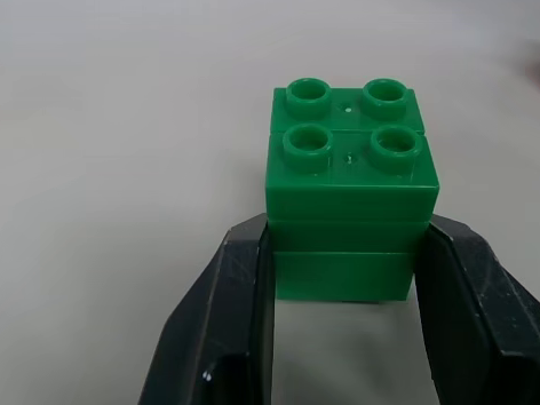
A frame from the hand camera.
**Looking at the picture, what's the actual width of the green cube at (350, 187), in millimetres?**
roughly 31 mm

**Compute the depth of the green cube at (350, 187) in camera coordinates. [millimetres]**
roughly 81 mm

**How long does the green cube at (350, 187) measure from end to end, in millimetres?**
roughly 47 mm

